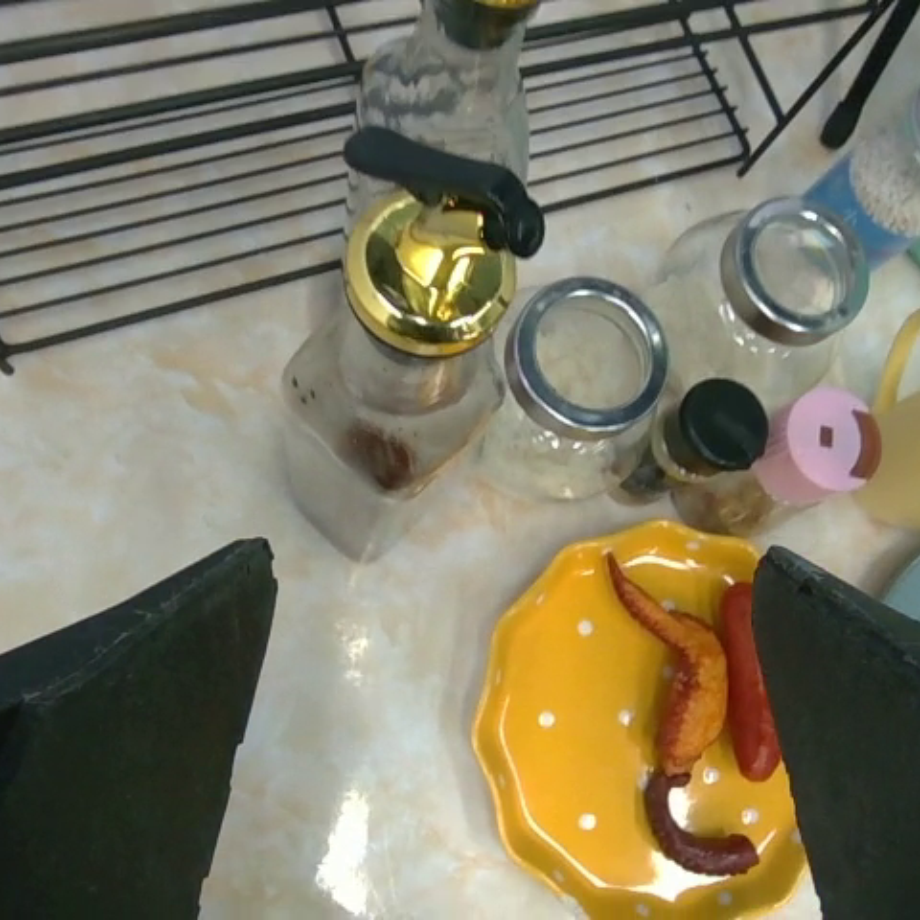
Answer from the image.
As the camera sees it, getting the sausage at [752, 729] to the bottle at [391, 388] takes a move of 14.6 cm left, 14.7 cm up and 19.5 cm back.
toward the bottle, the camera-relative depth direction for the pink lid: closer
depth from camera, the pink lid vs the gold cap at [432, 282]: farther
Which way the pink lid moves to reach the bottle, left or right in the image: left.
The gold cap at [432, 282] is placed, relative to the pink lid, to the left in this shot.
